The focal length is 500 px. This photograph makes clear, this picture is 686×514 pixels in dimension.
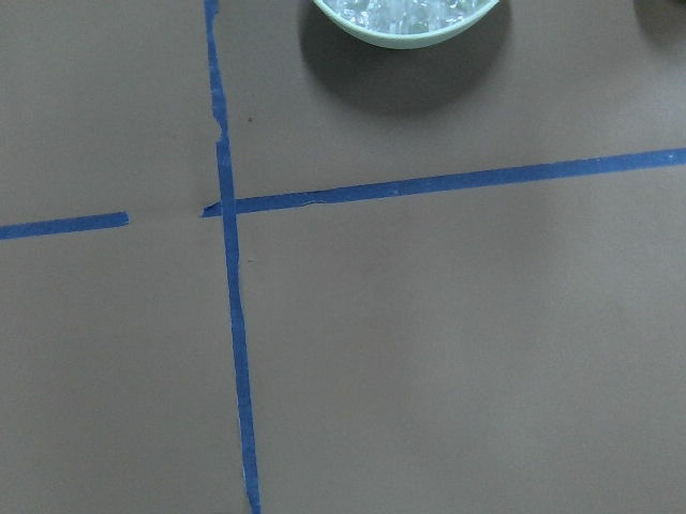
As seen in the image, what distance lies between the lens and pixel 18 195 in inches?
13.90

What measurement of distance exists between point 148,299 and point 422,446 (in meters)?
0.21

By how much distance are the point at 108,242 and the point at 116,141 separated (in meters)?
0.07

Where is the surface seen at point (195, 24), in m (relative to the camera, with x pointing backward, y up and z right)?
(-0.339, 0.159, -0.102)

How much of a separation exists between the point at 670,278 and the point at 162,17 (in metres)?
0.38

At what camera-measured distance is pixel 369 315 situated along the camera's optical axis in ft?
1.07

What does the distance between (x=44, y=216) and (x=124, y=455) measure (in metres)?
0.18

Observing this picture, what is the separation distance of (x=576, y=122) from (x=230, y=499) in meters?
0.34

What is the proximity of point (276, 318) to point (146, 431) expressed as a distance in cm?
12.2

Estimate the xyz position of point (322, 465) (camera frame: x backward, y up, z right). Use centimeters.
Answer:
(-33.1, -14.1, -1.5)

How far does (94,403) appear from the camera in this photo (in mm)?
348

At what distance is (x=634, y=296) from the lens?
31.0 cm

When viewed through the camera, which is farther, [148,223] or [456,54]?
[148,223]

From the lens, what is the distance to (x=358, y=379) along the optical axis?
32.9cm

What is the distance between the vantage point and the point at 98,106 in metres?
0.35

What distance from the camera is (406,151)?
12.77 inches

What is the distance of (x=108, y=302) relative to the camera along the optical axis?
0.35 metres

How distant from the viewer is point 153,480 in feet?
1.13

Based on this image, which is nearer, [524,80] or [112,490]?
[524,80]

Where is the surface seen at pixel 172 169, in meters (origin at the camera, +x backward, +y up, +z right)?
(-0.341, 0.059, -0.119)

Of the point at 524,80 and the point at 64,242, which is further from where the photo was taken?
the point at 64,242
